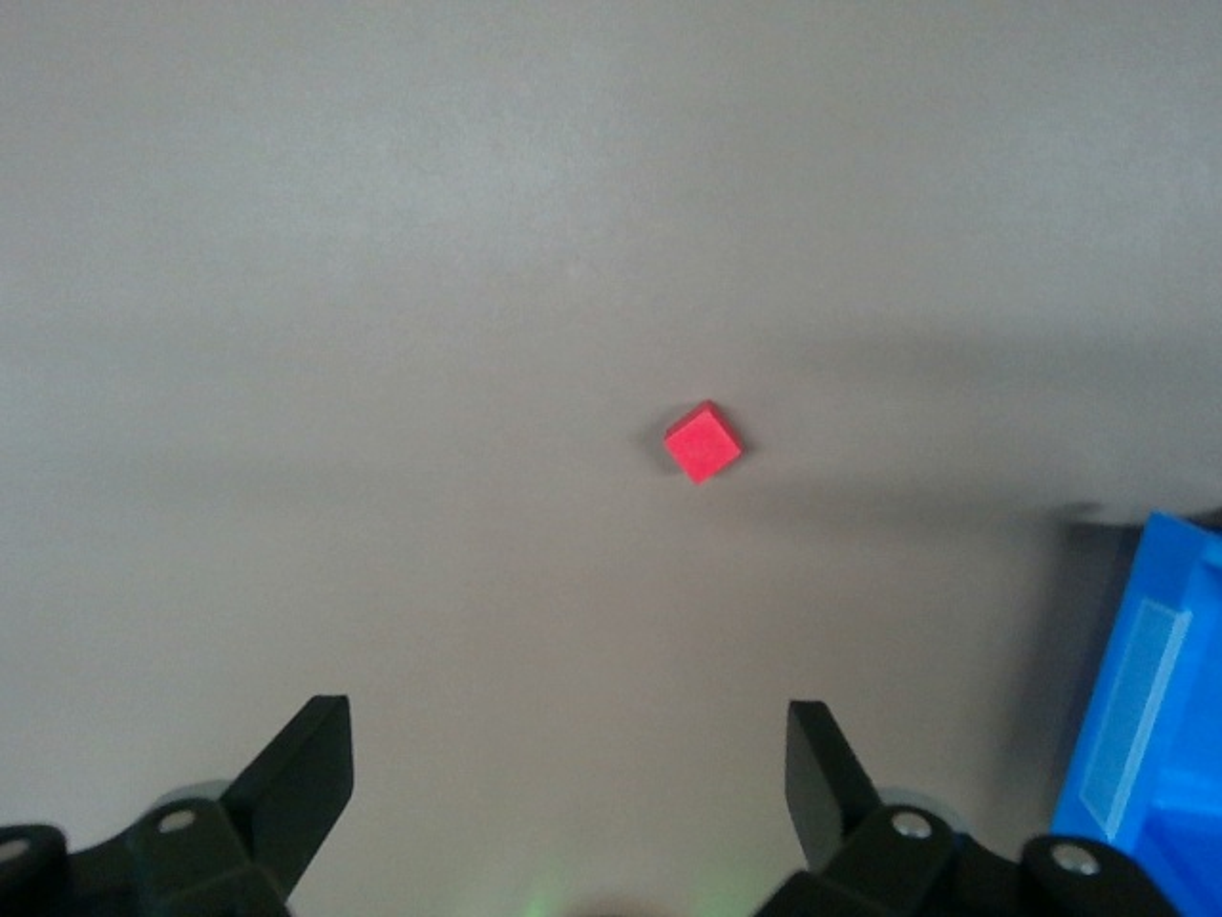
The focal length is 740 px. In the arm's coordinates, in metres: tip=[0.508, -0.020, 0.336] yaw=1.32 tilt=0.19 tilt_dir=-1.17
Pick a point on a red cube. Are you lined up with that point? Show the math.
Red cube: pixel (701, 440)
Where the gripper would land: (675, 463)
Offset right in the picture ≈ 0.018 m
Offset up in the picture ≈ 0.020 m
Picture right, in the arm's axes = (cos(yaw), sin(yaw)) = (cos(1.32), sin(1.32)) = (0.248, 0.969)
Picture up, in the arm's axes = (-sin(yaw), cos(yaw)) = (-0.969, 0.248)
Move = offset right × picture right + offset up × picture up = 0.018 × (0.248, 0.969) + 0.020 × (-0.969, 0.248) = (-0.015, 0.022) m
Target = tip + move = (0.508, -0.020) + (-0.015, 0.022) = (0.493, 0.002) m
Distance to move = √((-0.015)² + 0.022²) = 0.027 m
Lined up (within 0.02 m)? 0.027 ≥ 0.02, so no
